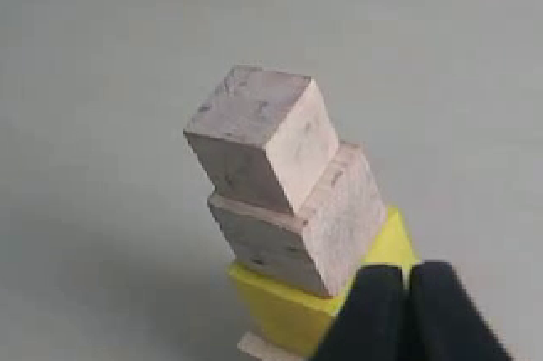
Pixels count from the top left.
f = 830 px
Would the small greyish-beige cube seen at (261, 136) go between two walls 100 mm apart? Yes.
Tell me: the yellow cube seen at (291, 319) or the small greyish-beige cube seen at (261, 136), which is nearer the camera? The small greyish-beige cube is closer to the camera.
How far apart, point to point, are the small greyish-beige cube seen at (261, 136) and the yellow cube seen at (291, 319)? 112 mm
